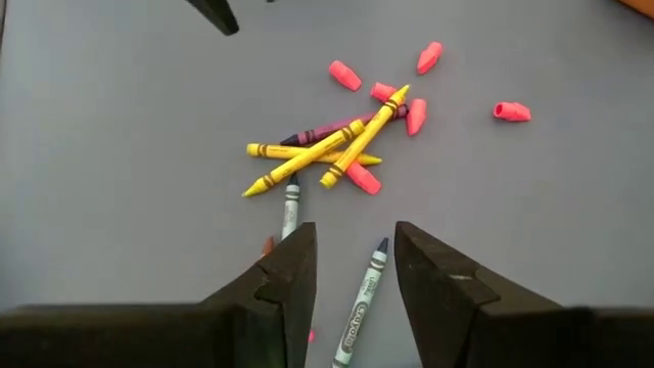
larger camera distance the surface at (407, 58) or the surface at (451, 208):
the surface at (407, 58)
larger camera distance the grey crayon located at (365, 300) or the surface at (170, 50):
the surface at (170, 50)
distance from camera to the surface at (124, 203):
9.2 inches
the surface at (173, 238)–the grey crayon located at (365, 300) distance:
5.2 inches
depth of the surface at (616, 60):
9.3 inches
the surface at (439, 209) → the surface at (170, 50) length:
9.7 inches
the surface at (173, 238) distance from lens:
8.8 inches
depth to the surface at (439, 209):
8.4 inches
